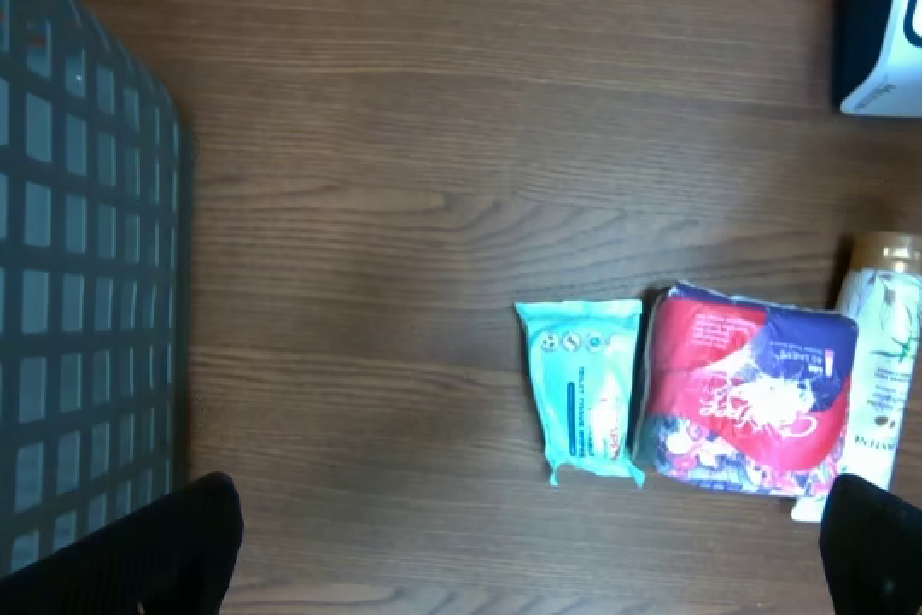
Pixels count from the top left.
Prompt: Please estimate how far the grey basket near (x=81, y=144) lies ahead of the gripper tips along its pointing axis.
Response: Only counting the approach direction, the grey basket near (x=81, y=144) is forward of the fingertip plane by 19.0 cm.

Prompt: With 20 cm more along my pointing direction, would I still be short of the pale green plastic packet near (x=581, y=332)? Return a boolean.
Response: True

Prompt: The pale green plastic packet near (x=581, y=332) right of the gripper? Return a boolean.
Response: True

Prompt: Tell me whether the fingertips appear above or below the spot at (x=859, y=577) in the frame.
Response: In the frame, the fingertips are above the spot at (x=859, y=577).

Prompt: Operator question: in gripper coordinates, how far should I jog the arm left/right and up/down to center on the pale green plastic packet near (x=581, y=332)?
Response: The alignment correction needed for the pale green plastic packet near (x=581, y=332) in the gripper's own frame is 4.1 cm right and 10.8 cm down.

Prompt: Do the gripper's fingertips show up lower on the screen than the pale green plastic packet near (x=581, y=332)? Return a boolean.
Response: True.

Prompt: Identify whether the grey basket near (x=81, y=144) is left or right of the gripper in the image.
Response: Relative to the end effector, the grey basket near (x=81, y=144) falls on the left.

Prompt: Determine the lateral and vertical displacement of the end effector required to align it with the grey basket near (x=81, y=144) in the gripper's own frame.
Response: Aligning the claw with the grey basket near (x=81, y=144) in the gripper's own frame takes 20.3 cm left and 2.9 cm up.

